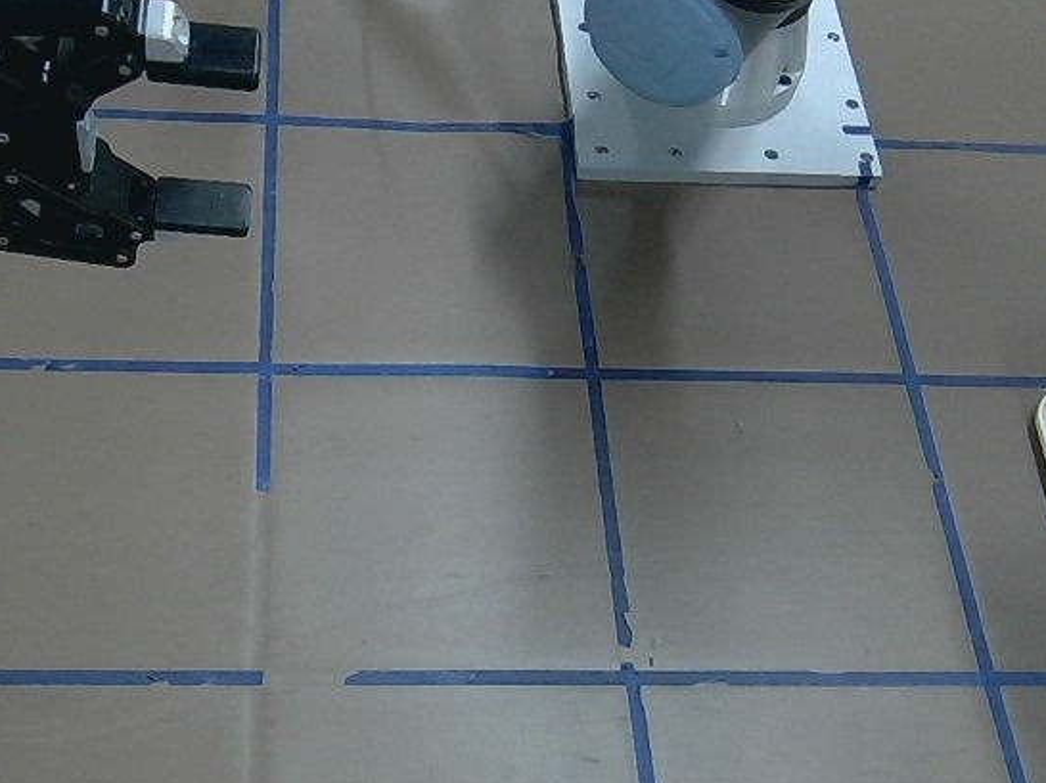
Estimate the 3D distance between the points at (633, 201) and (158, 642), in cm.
51.8
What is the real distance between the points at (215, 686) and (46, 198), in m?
0.414
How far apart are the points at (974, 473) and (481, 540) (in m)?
0.360
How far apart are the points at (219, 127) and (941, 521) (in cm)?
62.9
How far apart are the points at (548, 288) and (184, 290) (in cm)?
27.7
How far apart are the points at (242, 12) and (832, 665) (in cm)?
72.3
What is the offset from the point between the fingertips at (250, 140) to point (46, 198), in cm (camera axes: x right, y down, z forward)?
-7.8, 2.0, 0.8
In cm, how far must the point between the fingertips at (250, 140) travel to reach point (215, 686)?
43.5
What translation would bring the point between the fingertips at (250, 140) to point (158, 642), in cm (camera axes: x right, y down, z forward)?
-9.1, 23.2, 36.2
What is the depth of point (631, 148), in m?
1.082
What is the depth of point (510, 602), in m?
0.883
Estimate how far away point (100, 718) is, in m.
0.833
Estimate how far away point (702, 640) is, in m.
0.878
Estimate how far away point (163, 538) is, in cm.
89.9
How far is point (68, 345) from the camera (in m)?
0.977
